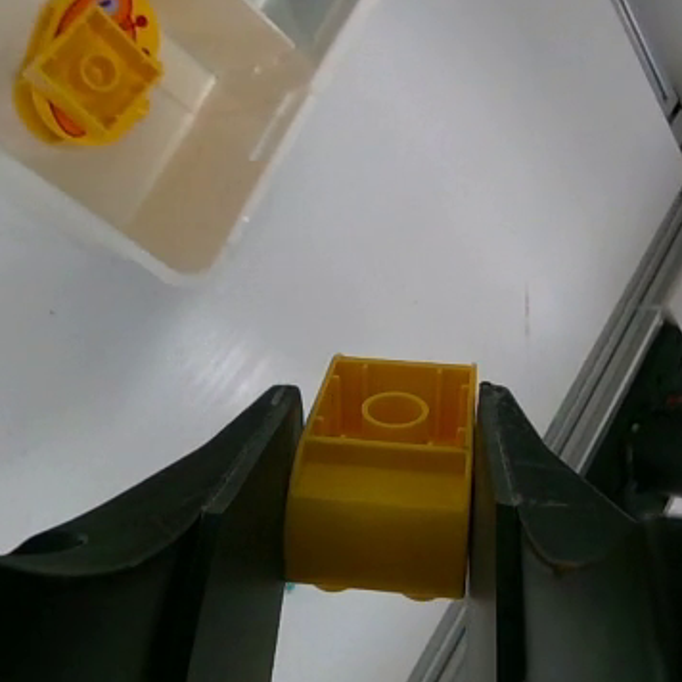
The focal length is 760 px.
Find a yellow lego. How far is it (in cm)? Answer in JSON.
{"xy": [386, 477], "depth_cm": 13.1}
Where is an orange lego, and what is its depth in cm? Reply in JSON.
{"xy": [89, 75], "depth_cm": 26.2}
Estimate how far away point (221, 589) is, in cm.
6.2
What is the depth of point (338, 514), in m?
0.124
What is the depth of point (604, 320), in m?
0.558
